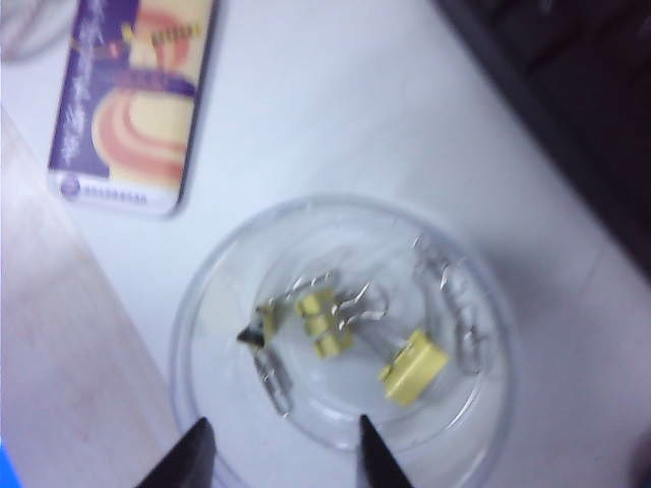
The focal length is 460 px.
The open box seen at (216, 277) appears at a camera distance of 20.7 centimeters.
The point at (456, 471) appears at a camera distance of 18.2 centimeters.
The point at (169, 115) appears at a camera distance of 20.9 centimeters.
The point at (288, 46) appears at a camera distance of 20.6 centimeters.
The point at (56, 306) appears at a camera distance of 28.7 centimeters.
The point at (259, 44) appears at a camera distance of 20.8 centimeters.
